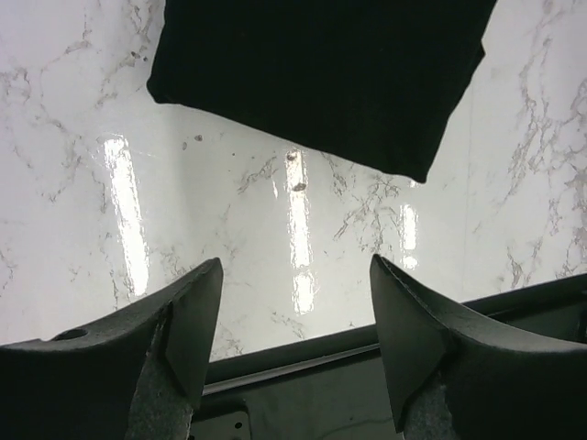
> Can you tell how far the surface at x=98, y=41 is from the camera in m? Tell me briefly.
About 0.228m.
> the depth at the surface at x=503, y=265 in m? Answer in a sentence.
I'd estimate 0.378m.
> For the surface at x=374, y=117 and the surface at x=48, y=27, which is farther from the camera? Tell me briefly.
Farther: the surface at x=374, y=117
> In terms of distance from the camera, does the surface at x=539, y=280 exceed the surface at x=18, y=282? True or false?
True.
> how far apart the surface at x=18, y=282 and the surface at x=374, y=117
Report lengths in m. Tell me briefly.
About 0.283m.
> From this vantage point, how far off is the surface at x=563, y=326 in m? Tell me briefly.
Roughly 0.428m.
